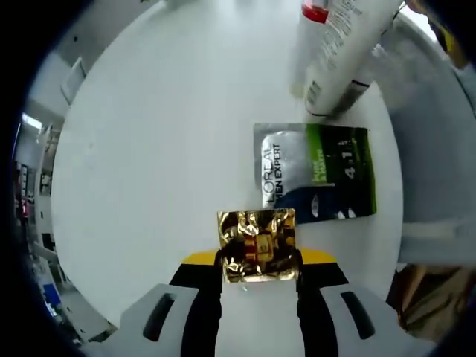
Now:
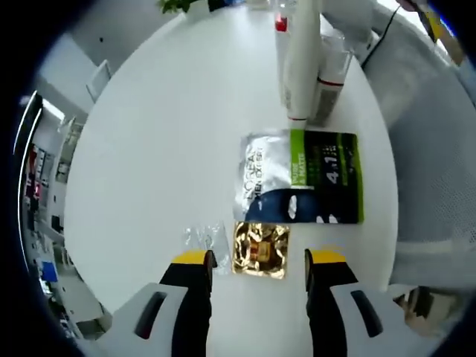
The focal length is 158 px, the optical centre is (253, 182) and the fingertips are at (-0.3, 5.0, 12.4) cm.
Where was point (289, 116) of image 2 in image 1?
[310, 111]
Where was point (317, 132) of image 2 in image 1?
[331, 126]
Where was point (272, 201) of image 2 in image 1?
[294, 201]
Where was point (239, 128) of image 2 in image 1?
[246, 121]
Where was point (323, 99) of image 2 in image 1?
[346, 96]
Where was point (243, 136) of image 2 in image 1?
[256, 130]
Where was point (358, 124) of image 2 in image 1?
[368, 118]
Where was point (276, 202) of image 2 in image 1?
[298, 202]
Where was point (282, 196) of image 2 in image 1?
[304, 195]
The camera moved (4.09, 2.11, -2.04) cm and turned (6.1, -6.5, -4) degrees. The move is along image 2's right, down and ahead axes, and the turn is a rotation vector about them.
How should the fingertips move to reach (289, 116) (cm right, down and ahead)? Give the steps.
Match in image 1: (310, 111)
Lens distortion: too large to triangulate
Estimated depth ≈ 16.6 cm
Right of the camera ≈ 4.2 cm
Down from the camera ≈ -7.6 cm
Offset = (right, down, depth) − fingertips = (4.2, -7.6, 16.6) − (-0.3, 5.0, 12.4) = (4.5, -12.6, 4.2) cm
Would the fingertips close on that exact spot? no
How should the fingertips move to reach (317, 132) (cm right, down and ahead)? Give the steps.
Match in image 1: (331, 126)
Lens distortion: too large to triangulate
Estimated depth ≈ 18.8 cm
Right of the camera ≈ 8.4 cm
Down from the camera ≈ -6.7 cm
Offset = (right, down, depth) − fingertips = (8.4, -6.7, 18.8) − (-0.3, 5.0, 12.4) = (8.7, -11.7, 6.4) cm
Would the fingertips close on that exact spot? no
